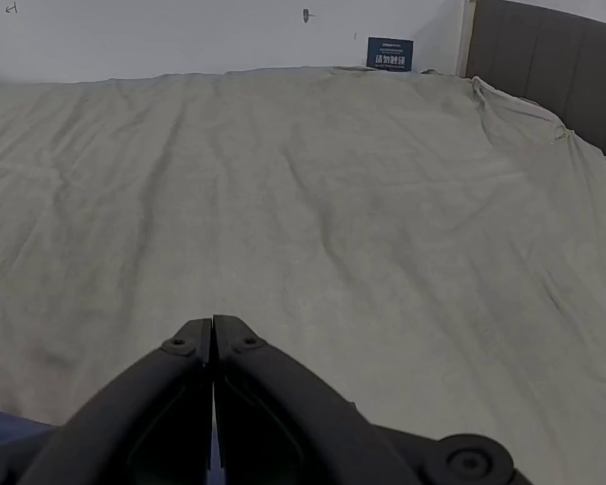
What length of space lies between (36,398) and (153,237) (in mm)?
208

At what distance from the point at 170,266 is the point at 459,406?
29.3cm

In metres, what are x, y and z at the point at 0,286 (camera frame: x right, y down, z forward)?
(-0.294, 0.062, 0.269)

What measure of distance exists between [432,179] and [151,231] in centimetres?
39.9

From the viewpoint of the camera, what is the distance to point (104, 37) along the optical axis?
0.849 m

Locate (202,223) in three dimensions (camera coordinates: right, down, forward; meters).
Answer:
(-0.113, -0.021, 0.393)

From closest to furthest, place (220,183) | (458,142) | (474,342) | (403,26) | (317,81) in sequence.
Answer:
(474,342) < (220,183) < (458,142) < (317,81) < (403,26)

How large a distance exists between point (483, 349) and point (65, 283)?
0.398m

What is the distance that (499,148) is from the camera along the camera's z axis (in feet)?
2.048

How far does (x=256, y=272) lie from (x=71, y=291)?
0.595 feet

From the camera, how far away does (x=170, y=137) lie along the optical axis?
0.553 meters

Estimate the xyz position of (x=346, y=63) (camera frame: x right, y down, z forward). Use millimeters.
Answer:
(169, -587, 1097)

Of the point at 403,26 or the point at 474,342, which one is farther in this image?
the point at 403,26

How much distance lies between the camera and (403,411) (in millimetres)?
260

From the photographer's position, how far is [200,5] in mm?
867

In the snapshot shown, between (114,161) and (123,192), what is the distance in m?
0.094

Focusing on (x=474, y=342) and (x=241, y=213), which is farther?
(x=241, y=213)

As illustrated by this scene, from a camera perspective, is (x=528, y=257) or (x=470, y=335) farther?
(x=528, y=257)

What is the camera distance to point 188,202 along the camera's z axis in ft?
1.375

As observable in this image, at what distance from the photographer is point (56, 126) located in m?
0.552

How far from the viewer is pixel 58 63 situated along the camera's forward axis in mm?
855

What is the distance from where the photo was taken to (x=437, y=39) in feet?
3.632

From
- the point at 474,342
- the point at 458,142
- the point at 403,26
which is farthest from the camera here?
the point at 403,26
